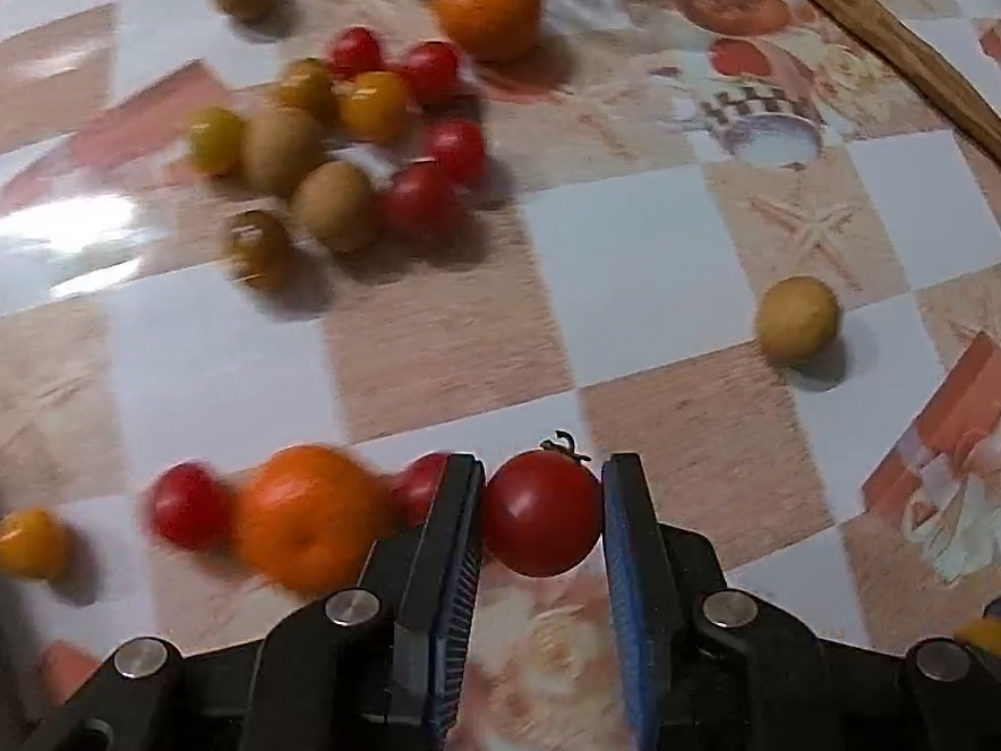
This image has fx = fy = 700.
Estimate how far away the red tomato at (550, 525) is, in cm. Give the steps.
Actual span: about 2.2 cm
Edges: (511, 458), (575, 568)
Span in pixels = sqrt((575 - 511)^2 + (568 - 458)^2) = 127 px
Distance from the camera = focal length * actual span / span in pixels = 700 * 2.2 / 127 = 12.1 cm
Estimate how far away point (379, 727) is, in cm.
6.5
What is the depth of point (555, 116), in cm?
22.9
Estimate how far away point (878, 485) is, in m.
0.20
